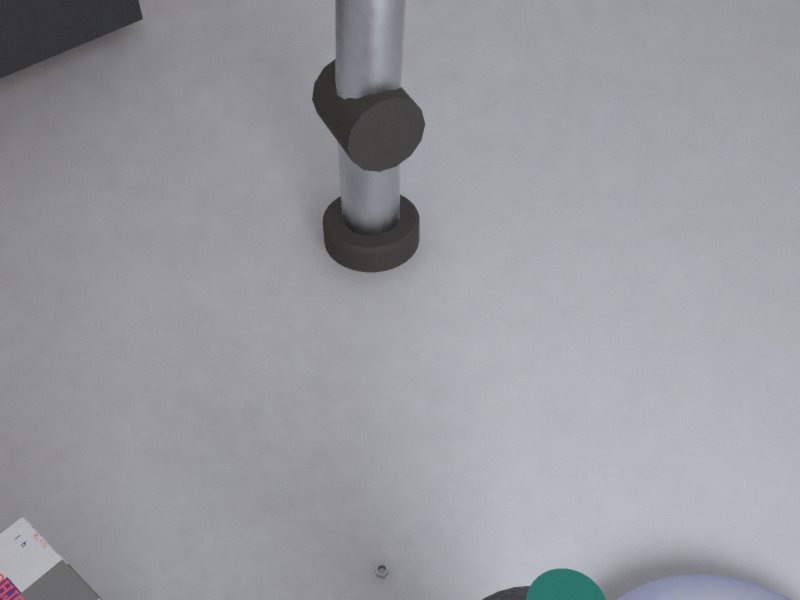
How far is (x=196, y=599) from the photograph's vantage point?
63.5 cm

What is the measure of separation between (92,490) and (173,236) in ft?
1.002

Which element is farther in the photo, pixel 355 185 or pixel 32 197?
pixel 32 197

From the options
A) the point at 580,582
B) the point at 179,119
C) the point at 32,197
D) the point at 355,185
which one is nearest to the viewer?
the point at 580,582

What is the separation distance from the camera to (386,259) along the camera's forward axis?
854 mm

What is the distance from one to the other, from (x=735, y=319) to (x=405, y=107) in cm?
37.9

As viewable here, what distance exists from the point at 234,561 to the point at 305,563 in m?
0.055

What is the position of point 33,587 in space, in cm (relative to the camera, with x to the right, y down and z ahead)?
(-18.4, 14.4, 42.8)

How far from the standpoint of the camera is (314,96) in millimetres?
790

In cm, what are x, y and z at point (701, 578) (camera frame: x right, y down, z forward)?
(22.2, 20.5, 62.8)

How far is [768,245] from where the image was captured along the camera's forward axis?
0.897 m

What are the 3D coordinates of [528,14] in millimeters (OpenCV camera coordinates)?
(185, -410, 1227)

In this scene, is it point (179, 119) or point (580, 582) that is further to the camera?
point (179, 119)

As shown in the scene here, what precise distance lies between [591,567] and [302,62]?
2.510ft

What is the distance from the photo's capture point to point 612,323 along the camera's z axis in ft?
2.697

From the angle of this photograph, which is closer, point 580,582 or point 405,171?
point 580,582

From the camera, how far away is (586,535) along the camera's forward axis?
26.40 inches

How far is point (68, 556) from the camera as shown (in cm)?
65.8

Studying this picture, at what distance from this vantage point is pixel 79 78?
111.3 cm

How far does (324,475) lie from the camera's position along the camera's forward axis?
27.85 inches

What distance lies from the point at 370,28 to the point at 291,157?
1.076 feet

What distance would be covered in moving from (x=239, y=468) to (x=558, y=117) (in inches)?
23.60

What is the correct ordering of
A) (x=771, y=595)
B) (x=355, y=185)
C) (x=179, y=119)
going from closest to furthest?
(x=771, y=595)
(x=355, y=185)
(x=179, y=119)
